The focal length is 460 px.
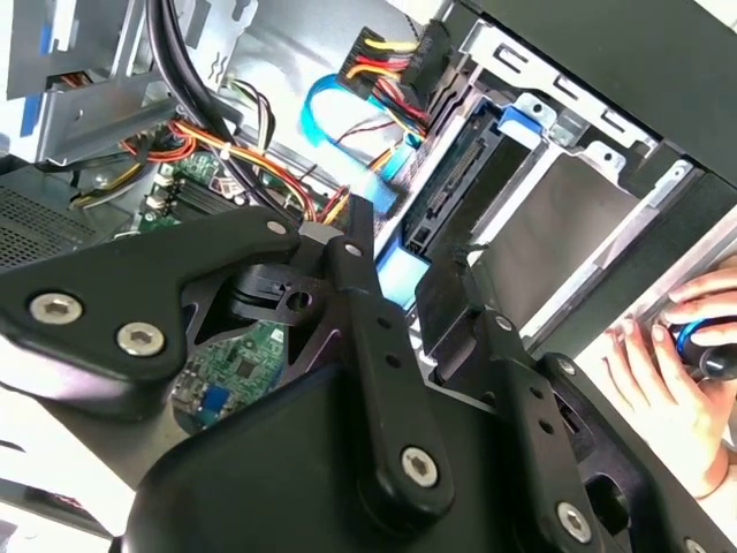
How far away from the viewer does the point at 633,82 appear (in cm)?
15.4

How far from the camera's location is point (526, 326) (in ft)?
0.697

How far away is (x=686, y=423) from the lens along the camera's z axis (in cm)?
38.7

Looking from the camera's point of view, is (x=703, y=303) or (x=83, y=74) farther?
(x=703, y=303)

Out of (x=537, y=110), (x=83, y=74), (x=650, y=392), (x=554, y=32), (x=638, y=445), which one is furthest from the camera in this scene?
(x=650, y=392)

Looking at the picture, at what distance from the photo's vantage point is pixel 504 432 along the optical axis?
0.277 ft

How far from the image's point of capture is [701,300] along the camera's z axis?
1.184 feet

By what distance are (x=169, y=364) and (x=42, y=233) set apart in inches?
12.52

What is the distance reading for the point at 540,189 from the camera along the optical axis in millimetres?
319

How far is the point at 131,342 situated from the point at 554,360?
0.100 metres

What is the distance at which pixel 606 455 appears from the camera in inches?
3.85

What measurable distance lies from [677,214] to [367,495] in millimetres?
174

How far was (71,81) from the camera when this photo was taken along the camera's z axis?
0.905 ft

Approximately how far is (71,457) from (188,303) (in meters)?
0.032

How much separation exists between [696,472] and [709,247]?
0.214m

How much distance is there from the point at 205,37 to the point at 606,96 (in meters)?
0.217

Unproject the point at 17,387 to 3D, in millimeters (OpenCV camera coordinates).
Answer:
(-47, 15, 61)

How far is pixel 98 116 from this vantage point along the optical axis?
0.741 ft

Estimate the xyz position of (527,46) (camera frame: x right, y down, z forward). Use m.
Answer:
(0.055, -0.078, 0.154)

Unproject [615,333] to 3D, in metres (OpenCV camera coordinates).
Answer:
(0.226, 0.054, 0.412)

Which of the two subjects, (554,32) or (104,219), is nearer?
(554,32)

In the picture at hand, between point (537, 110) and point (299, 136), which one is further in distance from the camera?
point (299, 136)

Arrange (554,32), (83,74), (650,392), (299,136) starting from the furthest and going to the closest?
(650,392) > (299,136) > (83,74) > (554,32)
